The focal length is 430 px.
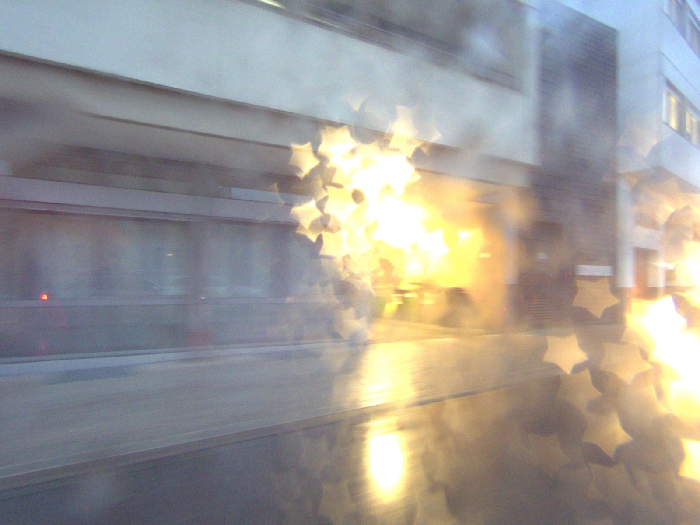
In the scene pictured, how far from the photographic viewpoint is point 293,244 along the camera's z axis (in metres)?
8.27

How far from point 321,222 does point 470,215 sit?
5441 millimetres

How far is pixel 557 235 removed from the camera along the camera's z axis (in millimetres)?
12069

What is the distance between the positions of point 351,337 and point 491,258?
472 centimetres

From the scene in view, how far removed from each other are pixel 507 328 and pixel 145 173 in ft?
28.9

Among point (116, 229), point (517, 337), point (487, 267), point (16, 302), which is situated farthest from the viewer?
point (487, 267)

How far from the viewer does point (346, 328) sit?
854cm

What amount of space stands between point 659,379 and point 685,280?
3927 mm

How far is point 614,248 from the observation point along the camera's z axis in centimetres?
1319

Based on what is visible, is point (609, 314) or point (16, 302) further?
point (609, 314)

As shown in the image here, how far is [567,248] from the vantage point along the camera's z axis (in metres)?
12.2

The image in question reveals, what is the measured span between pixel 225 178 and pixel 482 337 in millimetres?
6093

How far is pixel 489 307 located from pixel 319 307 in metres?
4.97

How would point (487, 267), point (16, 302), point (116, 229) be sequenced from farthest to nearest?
point (487, 267) > point (116, 229) > point (16, 302)

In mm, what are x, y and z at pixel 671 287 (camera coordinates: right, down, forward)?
(12908, 978, 18062)

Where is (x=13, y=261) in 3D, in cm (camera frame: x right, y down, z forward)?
(-472, -1, 579)

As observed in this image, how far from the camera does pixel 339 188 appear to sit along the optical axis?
890 centimetres

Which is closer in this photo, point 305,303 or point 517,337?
point 305,303

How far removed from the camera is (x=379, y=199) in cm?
1085

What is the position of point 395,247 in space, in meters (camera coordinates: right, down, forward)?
(1.51, -0.48, 14.59)

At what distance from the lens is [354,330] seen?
8.59 m

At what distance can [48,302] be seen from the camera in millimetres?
5892

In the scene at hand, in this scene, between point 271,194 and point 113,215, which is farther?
point 271,194
